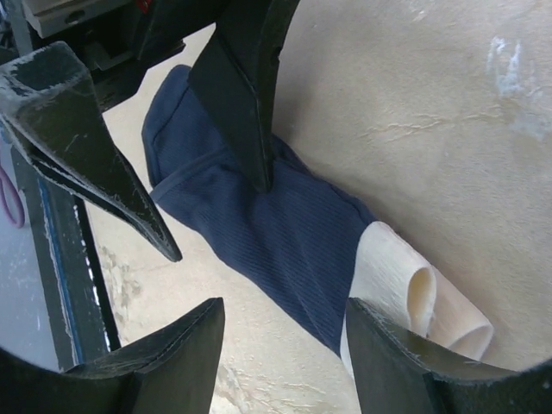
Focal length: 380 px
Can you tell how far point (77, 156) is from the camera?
0.118 m

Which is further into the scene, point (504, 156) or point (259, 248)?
Point (259, 248)

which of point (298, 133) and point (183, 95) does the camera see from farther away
Point (183, 95)

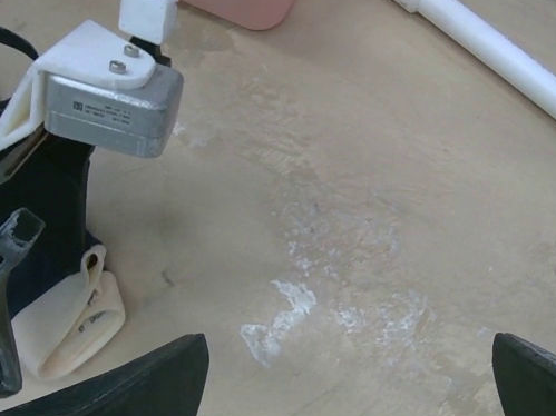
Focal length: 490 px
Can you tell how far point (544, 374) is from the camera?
0.098 m

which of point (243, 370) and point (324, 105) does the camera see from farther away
Point (324, 105)

